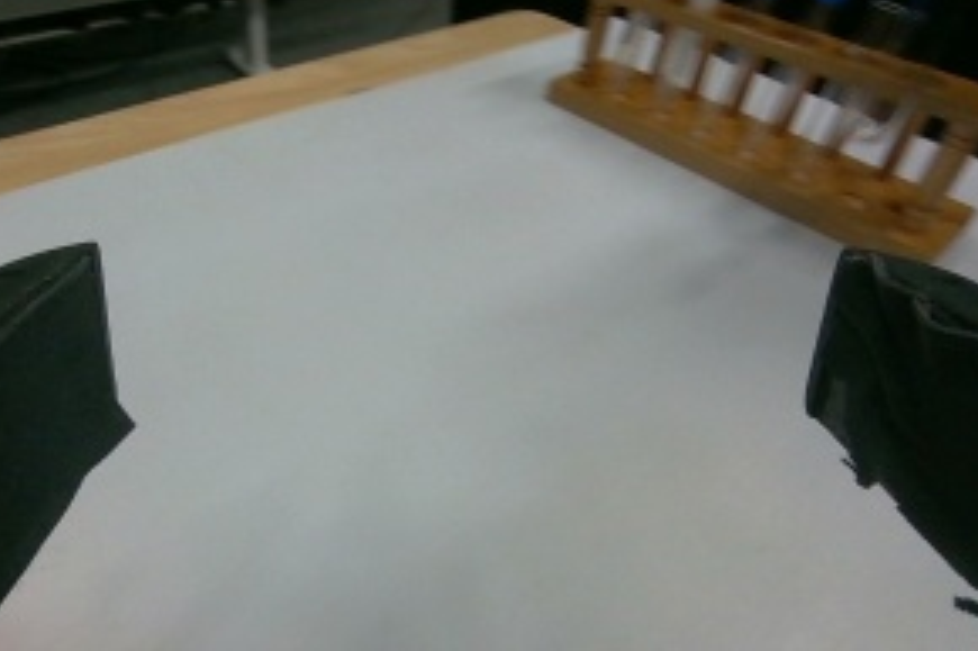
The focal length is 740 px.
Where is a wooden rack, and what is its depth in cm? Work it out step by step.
Position in the image: (885, 210)
Opposite edges: (755, 196), (807, 32)
Span in pixels = sqrt((807 - 755)^2 + (196 - 32)^2) = 172 px
Physical span: about 8.8 cm
Distance from the camera = focal length * physical span / span in pixels = 740 * 8.8 / 172 = 37.9 cm
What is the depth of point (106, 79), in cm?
188.1
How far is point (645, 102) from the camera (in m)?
0.465
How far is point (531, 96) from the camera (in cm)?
50.2
